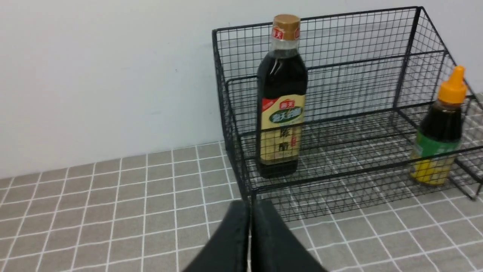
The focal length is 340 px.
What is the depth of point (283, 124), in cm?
49.2
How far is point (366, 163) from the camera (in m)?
0.620
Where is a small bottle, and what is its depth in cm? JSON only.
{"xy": [282, 76], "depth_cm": 43.9}
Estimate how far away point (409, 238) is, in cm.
49.4
